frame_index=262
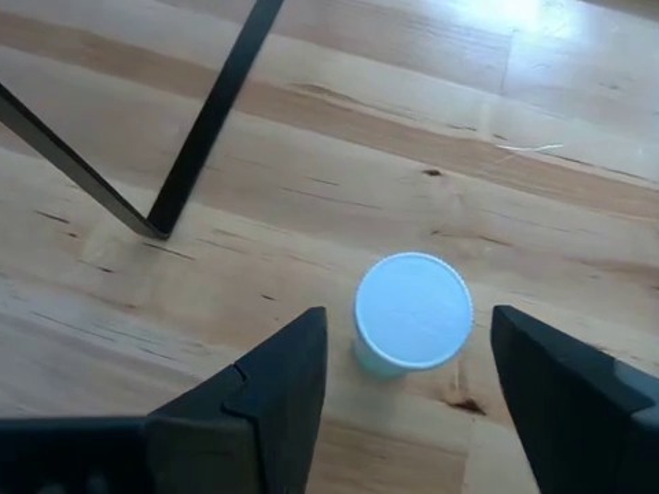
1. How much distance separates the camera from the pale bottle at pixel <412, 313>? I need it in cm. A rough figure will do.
10 cm
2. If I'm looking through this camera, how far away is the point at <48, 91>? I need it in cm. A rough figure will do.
19 cm
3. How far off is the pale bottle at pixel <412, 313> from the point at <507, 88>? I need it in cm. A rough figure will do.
15 cm
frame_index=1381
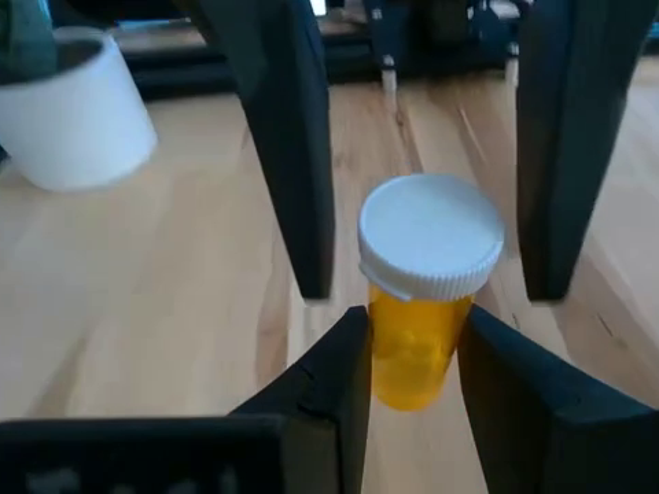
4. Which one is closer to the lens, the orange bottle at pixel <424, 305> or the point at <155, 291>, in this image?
the orange bottle at pixel <424, 305>
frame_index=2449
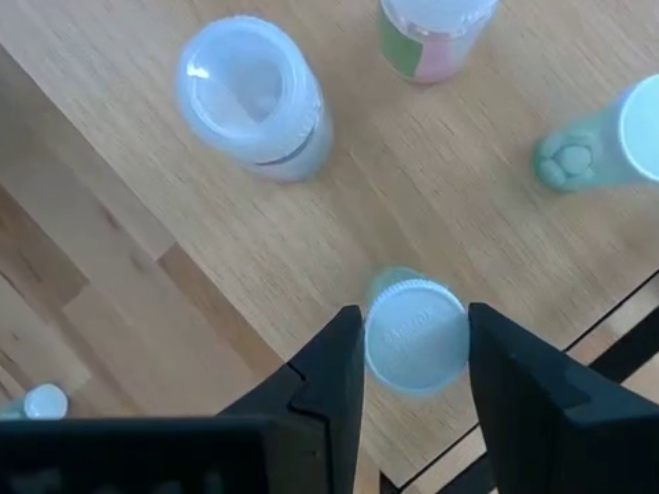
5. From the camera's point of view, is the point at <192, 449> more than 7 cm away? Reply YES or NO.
NO
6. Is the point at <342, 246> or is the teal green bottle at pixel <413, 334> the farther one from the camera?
the point at <342, 246>
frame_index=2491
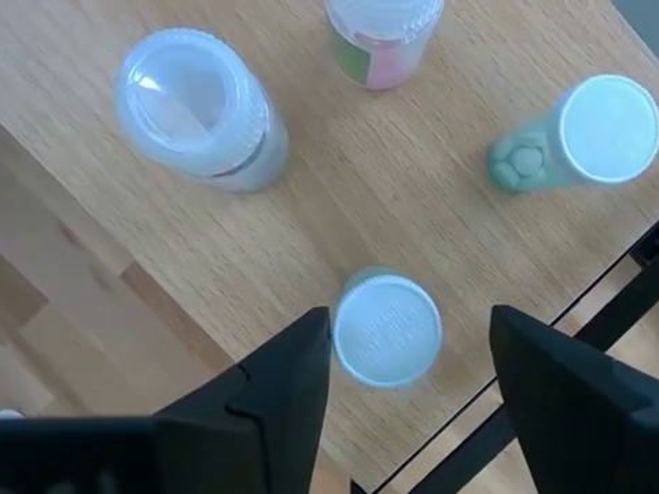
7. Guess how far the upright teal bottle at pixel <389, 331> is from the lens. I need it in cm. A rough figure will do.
10 cm
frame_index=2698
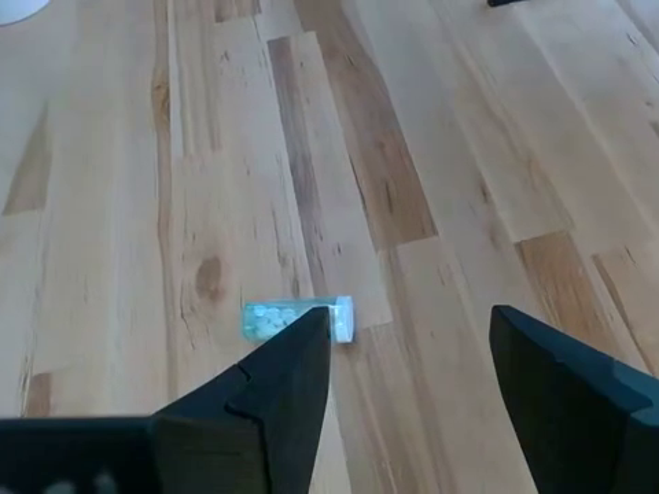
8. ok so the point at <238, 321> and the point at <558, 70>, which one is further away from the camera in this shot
the point at <558, 70>
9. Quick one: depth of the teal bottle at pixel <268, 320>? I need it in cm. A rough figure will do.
27 cm
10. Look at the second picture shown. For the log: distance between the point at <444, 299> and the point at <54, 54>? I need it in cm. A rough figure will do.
33 cm
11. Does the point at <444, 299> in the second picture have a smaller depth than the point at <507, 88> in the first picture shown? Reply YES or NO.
YES
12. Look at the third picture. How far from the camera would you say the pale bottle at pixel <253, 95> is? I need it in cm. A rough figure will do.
10 cm
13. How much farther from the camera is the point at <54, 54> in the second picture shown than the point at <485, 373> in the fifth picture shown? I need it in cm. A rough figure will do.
6 cm
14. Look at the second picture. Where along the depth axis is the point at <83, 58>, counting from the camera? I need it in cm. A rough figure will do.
32 cm
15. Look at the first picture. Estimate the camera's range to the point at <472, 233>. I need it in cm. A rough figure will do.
17 cm
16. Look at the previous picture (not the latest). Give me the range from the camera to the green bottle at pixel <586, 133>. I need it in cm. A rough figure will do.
10 cm
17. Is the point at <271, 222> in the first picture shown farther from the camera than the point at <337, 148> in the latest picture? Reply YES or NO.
NO
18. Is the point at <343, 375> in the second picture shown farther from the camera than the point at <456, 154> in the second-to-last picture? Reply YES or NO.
NO
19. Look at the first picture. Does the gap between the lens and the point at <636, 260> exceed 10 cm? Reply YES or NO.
YES
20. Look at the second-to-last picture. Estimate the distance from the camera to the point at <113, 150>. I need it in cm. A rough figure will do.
17 cm
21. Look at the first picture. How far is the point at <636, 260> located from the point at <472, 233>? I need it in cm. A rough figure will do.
7 cm
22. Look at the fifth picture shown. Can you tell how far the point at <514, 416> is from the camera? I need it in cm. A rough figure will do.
9 cm
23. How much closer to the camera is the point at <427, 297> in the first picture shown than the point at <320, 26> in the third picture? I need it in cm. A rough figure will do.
6 cm
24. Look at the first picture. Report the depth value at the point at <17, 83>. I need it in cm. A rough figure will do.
19 cm
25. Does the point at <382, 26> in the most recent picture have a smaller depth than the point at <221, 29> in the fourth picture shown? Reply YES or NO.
NO
